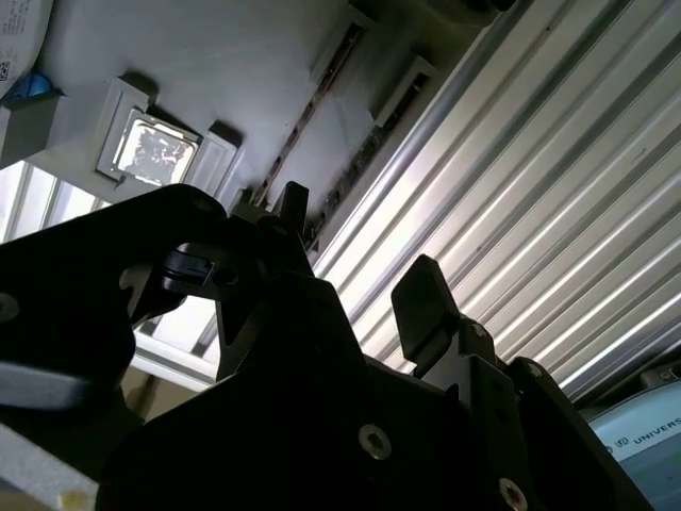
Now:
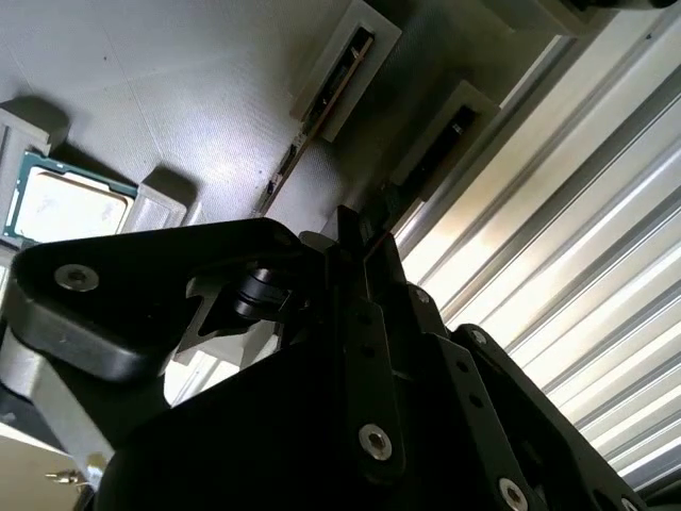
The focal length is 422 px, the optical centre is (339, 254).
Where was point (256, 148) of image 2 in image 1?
[284, 108]
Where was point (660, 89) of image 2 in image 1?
[560, 63]
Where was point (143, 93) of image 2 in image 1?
[209, 69]
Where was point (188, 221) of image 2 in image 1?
[237, 160]
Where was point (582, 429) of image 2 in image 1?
[534, 336]
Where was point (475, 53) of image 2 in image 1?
[430, 39]
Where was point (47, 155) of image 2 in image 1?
[145, 112]
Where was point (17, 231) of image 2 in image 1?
[120, 167]
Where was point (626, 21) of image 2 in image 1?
[531, 17]
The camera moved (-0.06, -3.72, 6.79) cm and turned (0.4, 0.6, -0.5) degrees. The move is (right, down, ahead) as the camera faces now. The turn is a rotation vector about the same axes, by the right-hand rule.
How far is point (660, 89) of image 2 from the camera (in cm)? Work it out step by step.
In image 1: (560, 63)
Lens distortion: small
Corrected for the turn = (560, 63) rotated by (-0.4, -0.6, 0.5) degrees = (555, 69)
Shift in x = 555 − 660 = -105 px
Pixels from centre = 555 − 339 = 216 px
Depth = (focal length × move right − pixels from centre × move ahead) ÷ shift = (422 × (-0.06) − 216 × 6.79) ÷ (-105) = (-25.32 − 1466.64) ÷ (-105) = -1491.96 ÷ (-105) = 14.2 cm
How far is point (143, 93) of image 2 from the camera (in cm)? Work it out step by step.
In image 1: (209, 69)
Lens distortion: small
Corrected for the turn = (209, 69) rotated by (-0.4, -0.6, 0.5) degrees = (206, 71)
Shift in x = 206 − 143 = 63 px
Pixels from centre = 206 − 339 = -133 px
Depth = (focal length × move right − pixels from centre × move ahead) ÷ shift = (422 × (-0.06) − (-133) × 6.79) ÷ 63 = (-25.32 − (-903.07)) ÷ 63 = 877.75 ÷ 63 = 13.9 cm
